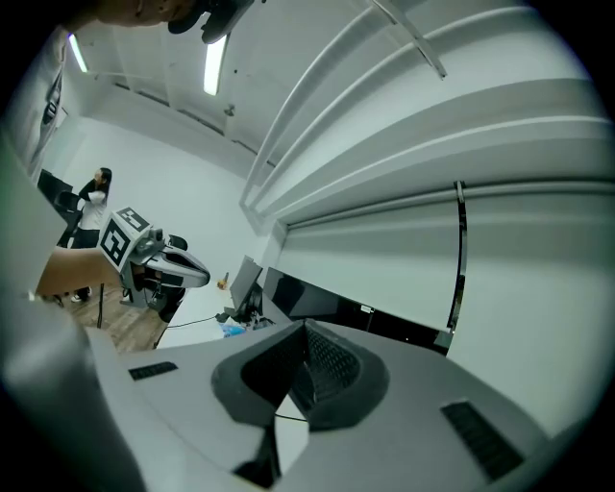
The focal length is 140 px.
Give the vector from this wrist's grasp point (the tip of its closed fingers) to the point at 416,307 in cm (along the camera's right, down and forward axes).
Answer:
(46.1, 19.0, 38.7)

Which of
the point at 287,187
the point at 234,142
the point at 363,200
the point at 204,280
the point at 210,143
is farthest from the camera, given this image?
the point at 234,142

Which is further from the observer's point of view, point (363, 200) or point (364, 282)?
point (363, 200)

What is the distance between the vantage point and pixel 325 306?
359 millimetres

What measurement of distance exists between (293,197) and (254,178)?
47.6 centimetres

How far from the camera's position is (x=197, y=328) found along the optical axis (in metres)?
0.631

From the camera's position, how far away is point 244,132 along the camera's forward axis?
2.133 meters

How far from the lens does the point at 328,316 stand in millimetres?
338

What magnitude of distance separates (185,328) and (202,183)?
89.67 inches

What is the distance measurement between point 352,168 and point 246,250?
2.040 metres

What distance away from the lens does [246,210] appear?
2374 mm

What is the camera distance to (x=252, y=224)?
2.424 meters

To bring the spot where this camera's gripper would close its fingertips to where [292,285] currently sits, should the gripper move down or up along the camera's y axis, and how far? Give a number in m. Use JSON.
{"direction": "down", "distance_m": 0.083}

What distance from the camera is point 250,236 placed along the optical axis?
2.387 metres

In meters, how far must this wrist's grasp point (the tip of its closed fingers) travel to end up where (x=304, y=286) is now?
0.359

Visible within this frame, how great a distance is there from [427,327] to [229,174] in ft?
9.923

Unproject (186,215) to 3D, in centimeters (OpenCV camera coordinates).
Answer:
(-181.0, -49.4, 179.4)

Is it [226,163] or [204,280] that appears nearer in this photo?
[204,280]

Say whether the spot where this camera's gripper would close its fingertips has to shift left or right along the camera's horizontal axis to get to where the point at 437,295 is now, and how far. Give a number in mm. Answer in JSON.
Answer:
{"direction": "right", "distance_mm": 519}

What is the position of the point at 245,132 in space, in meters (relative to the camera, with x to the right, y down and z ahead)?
(-1.129, -2.140, 2.127)

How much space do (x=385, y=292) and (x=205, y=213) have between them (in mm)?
2492

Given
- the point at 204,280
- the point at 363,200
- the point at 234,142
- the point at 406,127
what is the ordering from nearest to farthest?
the point at 204,280 < the point at 406,127 < the point at 363,200 < the point at 234,142

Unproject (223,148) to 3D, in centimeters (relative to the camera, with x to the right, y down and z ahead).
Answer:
(-154.2, -184.7, 214.6)

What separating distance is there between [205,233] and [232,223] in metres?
0.461

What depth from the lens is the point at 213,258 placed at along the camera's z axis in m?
2.014

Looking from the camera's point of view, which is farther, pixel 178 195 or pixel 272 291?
pixel 178 195

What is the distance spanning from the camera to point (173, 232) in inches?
65.79
